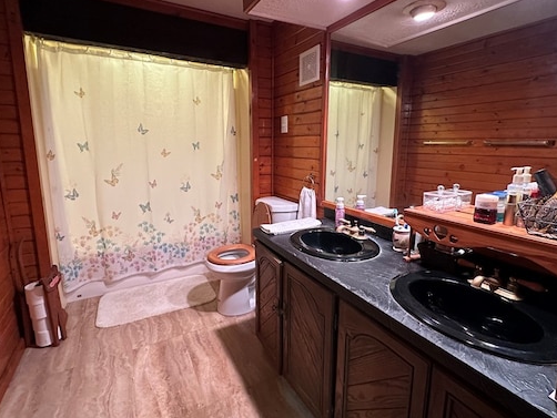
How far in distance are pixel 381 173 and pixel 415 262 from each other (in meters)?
0.64

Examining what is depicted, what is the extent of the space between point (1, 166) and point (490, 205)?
2.60 meters

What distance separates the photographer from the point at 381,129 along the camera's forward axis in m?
1.72

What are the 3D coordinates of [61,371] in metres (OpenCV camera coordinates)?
(-1.27, 0.94, 1.79)

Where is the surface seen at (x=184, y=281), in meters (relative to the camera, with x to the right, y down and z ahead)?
(-0.89, 0.67, 2.84)

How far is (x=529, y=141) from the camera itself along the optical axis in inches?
42.4

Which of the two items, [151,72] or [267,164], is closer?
[151,72]

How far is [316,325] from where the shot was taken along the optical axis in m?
1.30

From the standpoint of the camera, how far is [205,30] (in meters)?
2.30

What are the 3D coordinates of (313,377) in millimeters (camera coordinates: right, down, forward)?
(158, 759, 1398)

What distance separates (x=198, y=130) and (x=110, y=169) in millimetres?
775

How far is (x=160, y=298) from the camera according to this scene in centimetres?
254

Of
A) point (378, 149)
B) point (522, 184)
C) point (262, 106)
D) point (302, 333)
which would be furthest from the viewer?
point (262, 106)

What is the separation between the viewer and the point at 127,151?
235 centimetres

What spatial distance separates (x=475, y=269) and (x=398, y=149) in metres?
0.75

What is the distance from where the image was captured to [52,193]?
7.08 ft

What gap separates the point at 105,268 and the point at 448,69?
2792mm

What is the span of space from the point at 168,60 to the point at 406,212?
2186 millimetres

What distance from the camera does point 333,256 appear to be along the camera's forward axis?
1334 mm

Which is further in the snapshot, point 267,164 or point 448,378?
point 267,164

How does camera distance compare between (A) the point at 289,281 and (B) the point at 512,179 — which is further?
(A) the point at 289,281

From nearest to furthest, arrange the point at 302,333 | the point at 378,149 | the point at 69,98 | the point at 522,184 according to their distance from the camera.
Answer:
the point at 522,184
the point at 302,333
the point at 378,149
the point at 69,98

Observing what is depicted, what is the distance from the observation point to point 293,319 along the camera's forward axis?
1489 mm
